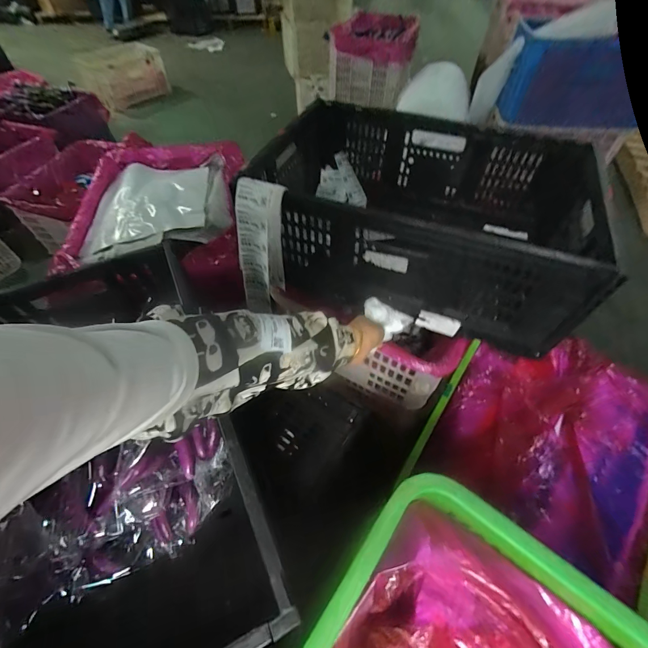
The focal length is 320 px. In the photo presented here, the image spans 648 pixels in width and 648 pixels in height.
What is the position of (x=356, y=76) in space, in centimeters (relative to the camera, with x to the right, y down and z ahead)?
(18.9, -143.4, 185.3)

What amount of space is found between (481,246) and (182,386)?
421 mm

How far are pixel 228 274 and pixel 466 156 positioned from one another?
1.959ft

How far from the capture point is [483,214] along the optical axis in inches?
30.86

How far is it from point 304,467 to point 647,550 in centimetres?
62.1

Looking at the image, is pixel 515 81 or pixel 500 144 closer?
pixel 500 144

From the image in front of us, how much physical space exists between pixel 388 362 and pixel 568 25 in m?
1.589

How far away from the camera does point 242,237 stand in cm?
57.1

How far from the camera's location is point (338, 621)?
27.7 cm

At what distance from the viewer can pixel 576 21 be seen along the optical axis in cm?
120.9

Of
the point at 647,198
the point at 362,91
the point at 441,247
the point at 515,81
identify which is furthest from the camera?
the point at 362,91

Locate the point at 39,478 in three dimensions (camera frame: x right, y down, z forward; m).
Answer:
(-0.177, 0.096, 0.199)

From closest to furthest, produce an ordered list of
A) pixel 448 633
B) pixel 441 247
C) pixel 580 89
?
pixel 448 633, pixel 441 247, pixel 580 89

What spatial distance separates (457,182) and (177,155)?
830 mm

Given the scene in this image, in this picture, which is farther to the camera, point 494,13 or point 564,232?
point 494,13

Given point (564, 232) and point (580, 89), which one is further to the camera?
point (580, 89)

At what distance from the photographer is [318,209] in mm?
536

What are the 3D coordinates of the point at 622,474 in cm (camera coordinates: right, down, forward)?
(57.7, 29.2, 62.0)

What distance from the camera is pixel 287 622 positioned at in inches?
11.32

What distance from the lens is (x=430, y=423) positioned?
27.71 inches

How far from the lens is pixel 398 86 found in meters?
1.873

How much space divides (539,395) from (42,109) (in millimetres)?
2405

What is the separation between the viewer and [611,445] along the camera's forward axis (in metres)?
0.651
